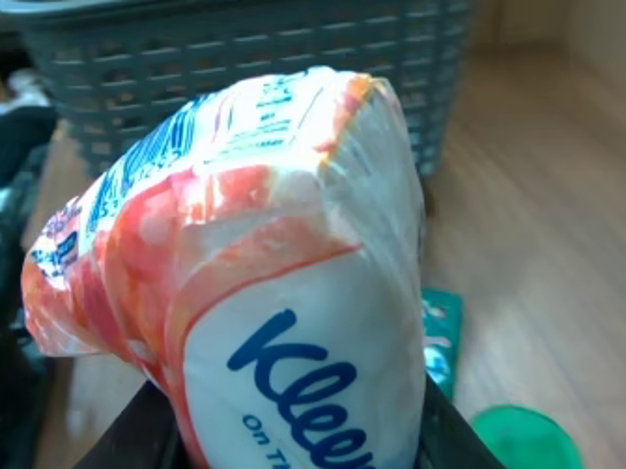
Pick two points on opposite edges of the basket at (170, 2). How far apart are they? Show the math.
True size ~ 36.3 cm
Edges: (21, 30), (467, 33)
Size in pixels = sqrt((467 - 21)**2 + (33 - 30)**2) = 446 px
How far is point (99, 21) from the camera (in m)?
0.44
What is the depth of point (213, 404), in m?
0.06
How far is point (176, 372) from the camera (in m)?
0.07
